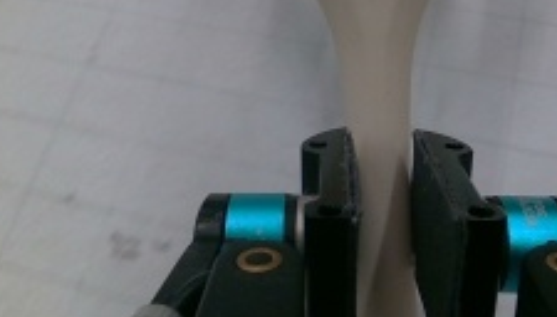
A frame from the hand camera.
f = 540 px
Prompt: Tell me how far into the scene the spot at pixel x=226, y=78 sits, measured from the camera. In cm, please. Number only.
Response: 15.2

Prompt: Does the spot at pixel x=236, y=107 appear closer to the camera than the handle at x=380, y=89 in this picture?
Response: No.

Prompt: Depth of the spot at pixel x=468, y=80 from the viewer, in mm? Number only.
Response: 140

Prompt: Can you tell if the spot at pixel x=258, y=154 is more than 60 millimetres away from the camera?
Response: Yes.

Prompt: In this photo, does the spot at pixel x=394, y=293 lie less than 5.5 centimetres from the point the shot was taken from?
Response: No.

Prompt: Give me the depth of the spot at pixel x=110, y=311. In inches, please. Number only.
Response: 5.3

